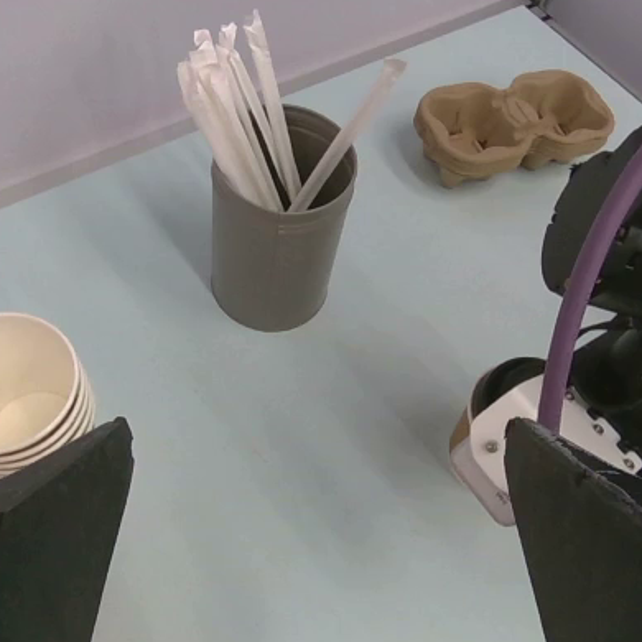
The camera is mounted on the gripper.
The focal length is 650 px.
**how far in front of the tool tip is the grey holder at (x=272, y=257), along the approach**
I'd say 0.276 meters.

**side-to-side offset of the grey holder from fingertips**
0.034 meters to the left.

